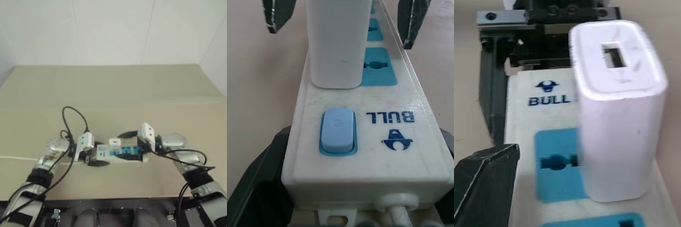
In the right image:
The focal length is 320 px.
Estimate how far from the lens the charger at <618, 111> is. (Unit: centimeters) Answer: ~9.3 cm
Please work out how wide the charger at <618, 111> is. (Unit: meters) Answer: ~0.025 m
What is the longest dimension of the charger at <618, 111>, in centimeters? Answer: ~6.5 cm
